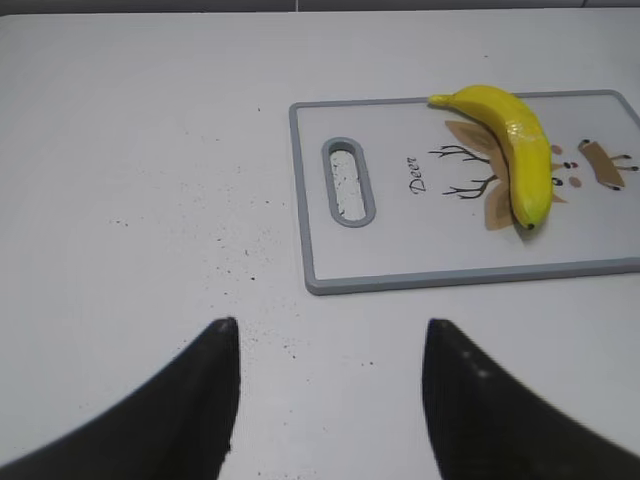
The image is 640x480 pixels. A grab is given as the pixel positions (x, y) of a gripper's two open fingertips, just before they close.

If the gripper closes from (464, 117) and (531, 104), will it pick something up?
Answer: No

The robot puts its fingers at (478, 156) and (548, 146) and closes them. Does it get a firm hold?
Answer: Yes

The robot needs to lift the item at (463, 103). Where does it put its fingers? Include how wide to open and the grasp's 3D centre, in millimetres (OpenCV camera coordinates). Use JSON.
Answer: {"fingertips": [[479, 176], [559, 167]], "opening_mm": 79, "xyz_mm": [184, -50, 461]}

